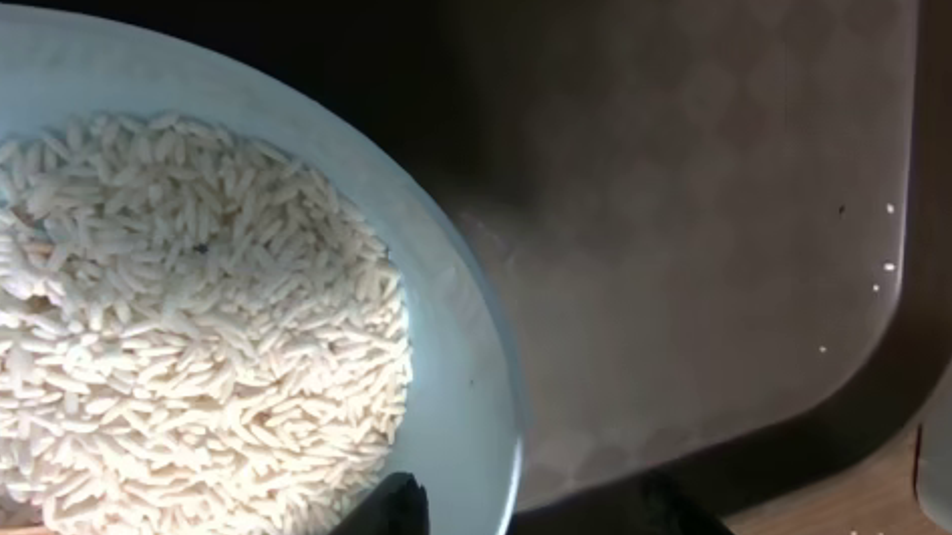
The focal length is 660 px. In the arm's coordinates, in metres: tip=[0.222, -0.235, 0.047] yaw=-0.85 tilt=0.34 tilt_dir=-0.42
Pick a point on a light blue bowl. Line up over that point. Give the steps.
Light blue bowl: pixel (476, 377)
Where the gripper would land: (483, 439)
Offset right in the image: about 0.000 m
Offset up in the image: about 0.009 m
Image right, in the arm's axes = (cos(yaw), sin(yaw)) = (cos(-0.85), sin(-0.85)) = (0.660, -0.751)
Image up, in the arm's axes = (-sin(yaw), cos(yaw)) = (0.751, 0.660)
Move = offset right * image right + offset up * image up = 0.000 * (0.660, -0.751) + 0.009 * (0.751, 0.660) = (0.007, 0.006) m
Goal = tip + move = (0.222, -0.235) + (0.007, 0.006) = (0.229, -0.229) m
Distance to move = sqrt(0.007^2 + 0.006^2) = 0.009 m
Lined up before the move (within 0.02 m)? 0.009 < 0.02, so yes
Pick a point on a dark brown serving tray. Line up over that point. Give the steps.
Dark brown serving tray: pixel (719, 216)
Where the gripper would land: (483, 439)
Offset right in the image: about 0.066 m
Offset up in the image: about 0.028 m
Image right, in the arm's axes = (cos(yaw), sin(yaw)) = (cos(-0.85), sin(-0.85)) = (0.660, -0.751)
Image up, in the arm's axes = (-sin(yaw), cos(yaw)) = (0.751, 0.660)
Move = offset right * image right + offset up * image up = 0.066 * (0.660, -0.751) + 0.028 * (0.751, 0.660) = (0.065, -0.031) m
Goal = tip + move = (0.222, -0.235) + (0.065, -0.031) = (0.287, -0.266) m
Distance to move = sqrt(0.065^2 + (-0.031)^2) = 0.072 m
Lined up before the move (within 0.02 m)? 0.072 >= 0.02, so no
